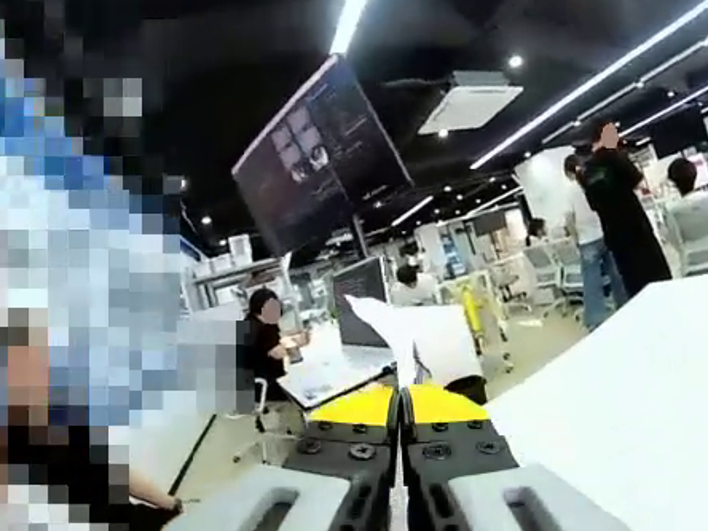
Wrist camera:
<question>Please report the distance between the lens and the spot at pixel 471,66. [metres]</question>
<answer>2.776 metres.</answer>
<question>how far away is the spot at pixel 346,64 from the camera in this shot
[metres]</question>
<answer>0.655 metres.</answer>
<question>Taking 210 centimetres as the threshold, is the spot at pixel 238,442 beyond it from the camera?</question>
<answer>Yes.</answer>
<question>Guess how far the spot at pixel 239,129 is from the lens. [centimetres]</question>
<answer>304.1 centimetres.</answer>
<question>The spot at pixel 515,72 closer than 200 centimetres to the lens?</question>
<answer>No.</answer>
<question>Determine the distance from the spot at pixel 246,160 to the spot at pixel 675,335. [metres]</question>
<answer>1.264 metres.</answer>
